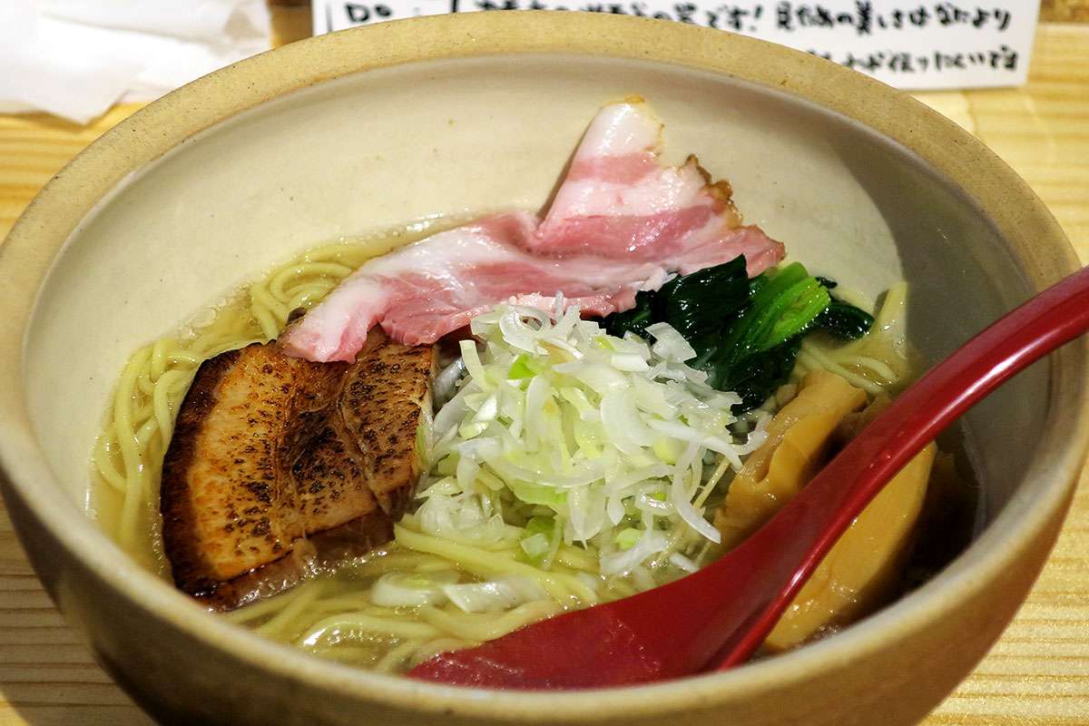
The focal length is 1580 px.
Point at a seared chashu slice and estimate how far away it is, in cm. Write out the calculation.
Position in the image: (289, 464)
Edges: (171, 562), (430, 348)
Size in pixels = √((430 - 171)² + (562 - 348)²) = 336 px
Physical size ≈ 5.4 cm
Distance from the camera = focal length · physical size / size in pixels = 1580 · 5.4 / 336 = 25.4 cm
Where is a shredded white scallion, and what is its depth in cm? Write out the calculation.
Position in the image: (577, 444)
Edges: (430, 457), (763, 435)
Size in pixels = √((763 - 430)² + (457 - 435)²) = 334 px
Physical size ≈ 5.4 cm
Distance from the camera = focal length · physical size / size in pixels = 1580 · 5.4 / 334 = 25.5 cm
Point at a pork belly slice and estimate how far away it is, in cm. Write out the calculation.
Position in the image: (554, 255)
Edges: (284, 338), (729, 190)
Size in pixels = √((729 - 284)² + (338 - 190)²) = 469 px
Physical size ≈ 8.9 cm
Distance from the camera = focal length · physical size / size in pixels = 1580 · 8.9 / 469 = 30.0 cm
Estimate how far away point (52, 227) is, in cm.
25.1
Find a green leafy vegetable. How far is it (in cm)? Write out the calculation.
Position in the image: (745, 322)
Edges: (605, 320), (871, 325)
Size in pixels = √((871 - 605)² + (325 - 320)²) = 266 px
Physical size ≈ 4.8 cm
Distance from the camera = focal length · physical size / size in pixels = 1580 · 4.8 / 266 = 28.5 cm
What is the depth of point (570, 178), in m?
0.307
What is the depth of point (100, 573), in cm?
20.3
